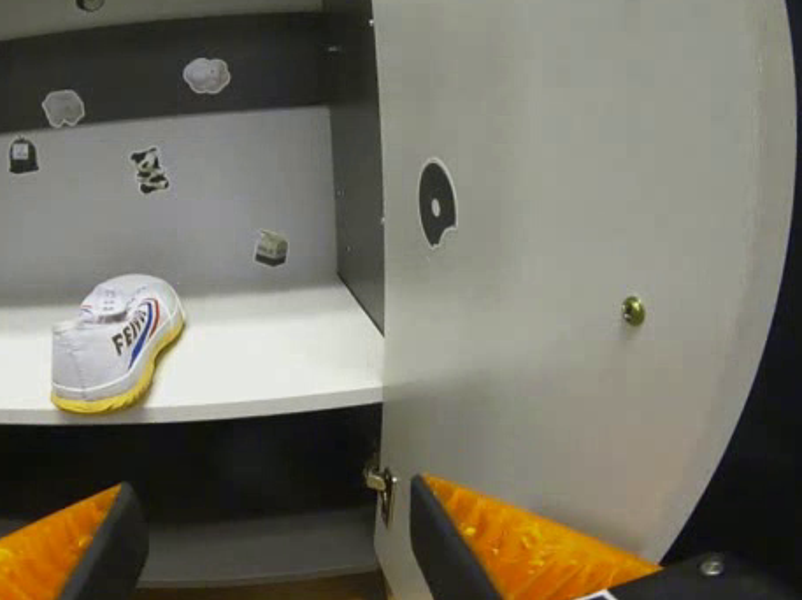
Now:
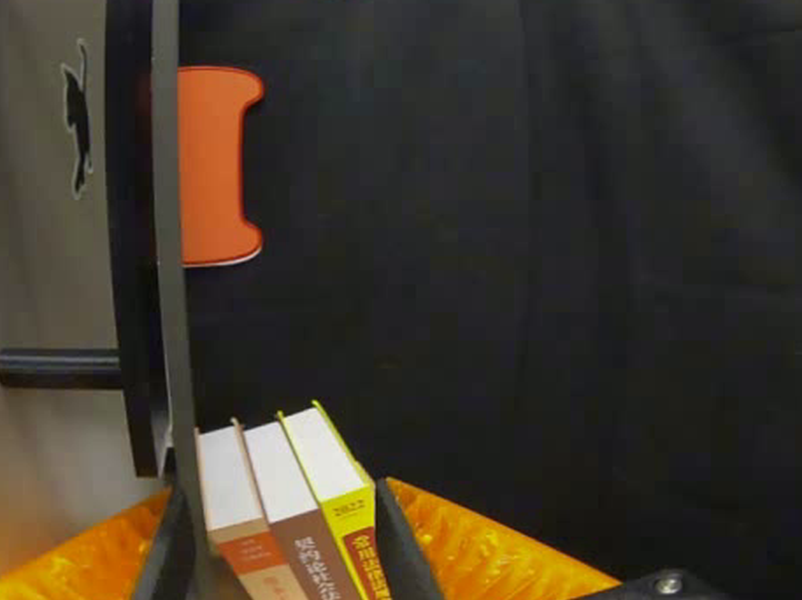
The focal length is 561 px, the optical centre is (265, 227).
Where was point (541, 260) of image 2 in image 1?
hidden
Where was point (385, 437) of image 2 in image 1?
hidden
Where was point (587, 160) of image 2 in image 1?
hidden
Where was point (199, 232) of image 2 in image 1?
hidden
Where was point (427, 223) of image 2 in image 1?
hidden
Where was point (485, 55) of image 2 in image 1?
hidden
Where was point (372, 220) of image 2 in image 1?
hidden
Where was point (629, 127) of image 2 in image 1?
hidden
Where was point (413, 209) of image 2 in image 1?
hidden
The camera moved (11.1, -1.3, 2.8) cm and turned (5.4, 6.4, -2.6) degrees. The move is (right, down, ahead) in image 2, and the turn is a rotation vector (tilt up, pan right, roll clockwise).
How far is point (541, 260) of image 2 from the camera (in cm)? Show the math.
In image 1: hidden, so can't triangulate
Estimated depth ≈ 88.3 cm
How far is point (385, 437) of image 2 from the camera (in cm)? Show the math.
In image 1: hidden, so can't triangulate
Estimated depth ≈ 84.9 cm
